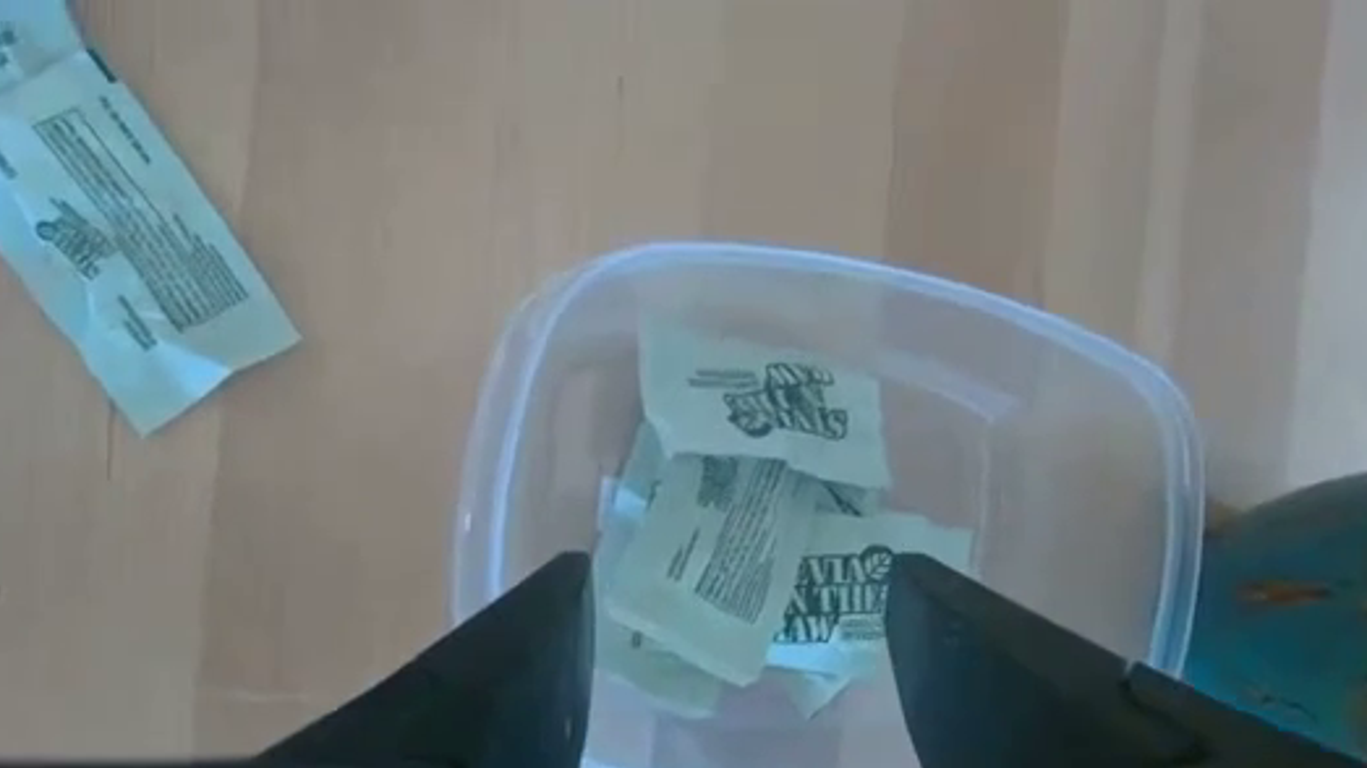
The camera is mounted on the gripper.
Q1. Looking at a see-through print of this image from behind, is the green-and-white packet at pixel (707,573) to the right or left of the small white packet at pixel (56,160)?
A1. left

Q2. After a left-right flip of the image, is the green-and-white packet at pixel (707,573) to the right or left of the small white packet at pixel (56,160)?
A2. left

